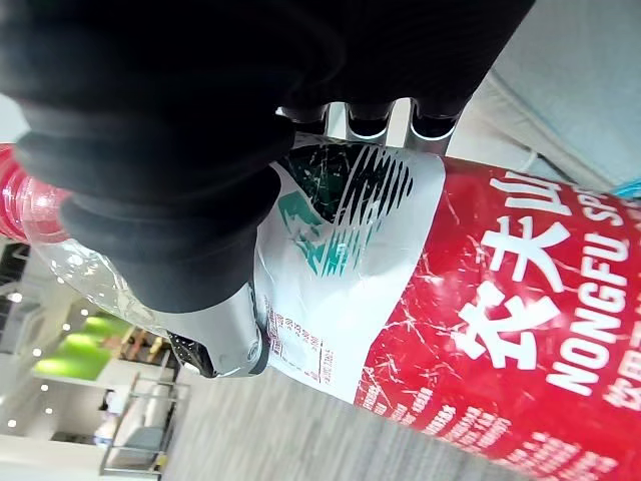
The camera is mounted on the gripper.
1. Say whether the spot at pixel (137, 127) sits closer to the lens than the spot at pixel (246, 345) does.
Yes.
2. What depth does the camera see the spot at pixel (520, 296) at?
Maybe 7.1 cm.
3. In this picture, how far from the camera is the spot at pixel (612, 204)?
7.8 cm or so.
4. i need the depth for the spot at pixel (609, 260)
Approximately 7.0 cm.
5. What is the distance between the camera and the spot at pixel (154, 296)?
Around 6.7 cm.
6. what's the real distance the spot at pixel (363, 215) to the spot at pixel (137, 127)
About 5.8 cm, straight-line.
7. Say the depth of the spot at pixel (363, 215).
The camera is 8.5 cm from the spot at pixel (363, 215).
